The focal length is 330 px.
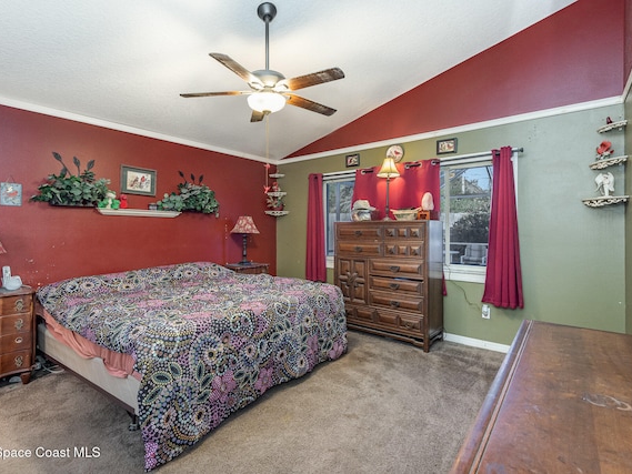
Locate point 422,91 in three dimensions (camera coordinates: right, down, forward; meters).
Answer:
(1.24, -1.71, 3.91)

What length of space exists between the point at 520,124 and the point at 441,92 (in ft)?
3.01

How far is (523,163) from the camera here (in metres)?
3.32

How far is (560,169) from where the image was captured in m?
3.14

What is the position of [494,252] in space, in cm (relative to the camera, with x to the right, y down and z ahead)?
(180, 16, 339)

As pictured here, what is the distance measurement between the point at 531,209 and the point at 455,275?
100 cm

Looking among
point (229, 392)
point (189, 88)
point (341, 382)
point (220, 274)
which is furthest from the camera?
point (220, 274)

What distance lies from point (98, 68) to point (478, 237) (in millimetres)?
4036

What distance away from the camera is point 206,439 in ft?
6.42

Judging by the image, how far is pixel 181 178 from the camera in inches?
163

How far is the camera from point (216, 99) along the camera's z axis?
11.5 ft

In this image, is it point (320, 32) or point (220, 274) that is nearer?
point (320, 32)

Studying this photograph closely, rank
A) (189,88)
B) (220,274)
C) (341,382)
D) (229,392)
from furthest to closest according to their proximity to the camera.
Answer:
(220,274) → (189,88) → (341,382) → (229,392)

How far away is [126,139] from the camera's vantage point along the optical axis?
3.63 m

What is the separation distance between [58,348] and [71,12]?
253cm

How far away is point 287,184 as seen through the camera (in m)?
5.22

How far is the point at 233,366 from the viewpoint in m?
2.12

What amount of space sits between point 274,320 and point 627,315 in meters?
2.91

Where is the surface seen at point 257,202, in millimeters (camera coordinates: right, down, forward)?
(-931, -537, 5098)

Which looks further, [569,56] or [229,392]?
[569,56]

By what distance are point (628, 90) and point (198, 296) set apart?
3.84 m

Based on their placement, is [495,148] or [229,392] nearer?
[229,392]

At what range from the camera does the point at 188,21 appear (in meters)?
2.46
